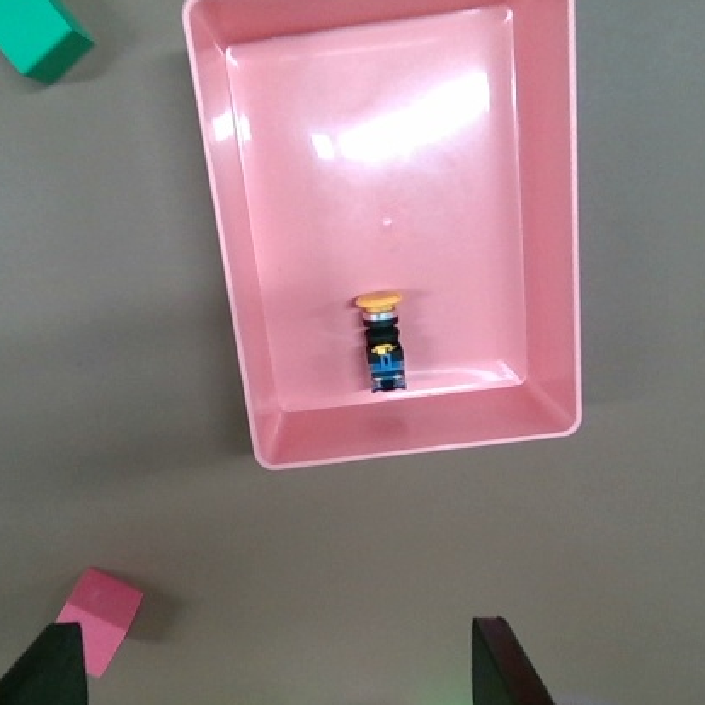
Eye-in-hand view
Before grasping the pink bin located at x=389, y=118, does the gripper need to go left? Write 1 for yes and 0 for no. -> 0
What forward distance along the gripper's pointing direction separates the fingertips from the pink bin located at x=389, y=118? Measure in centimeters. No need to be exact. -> The pink bin located at x=389, y=118 lies ahead of the gripper tips, along the gripper axis, by 37 centimeters.
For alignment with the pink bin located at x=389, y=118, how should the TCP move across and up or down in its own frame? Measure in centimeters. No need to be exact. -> The sideways and vertical offset from the gripper's axis to the pink bin located at x=389, y=118 is 7 centimeters right and 23 centimeters up.
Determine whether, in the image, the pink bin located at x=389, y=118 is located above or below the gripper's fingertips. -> The pink bin located at x=389, y=118 appears above the gripper's fingertips in the image.
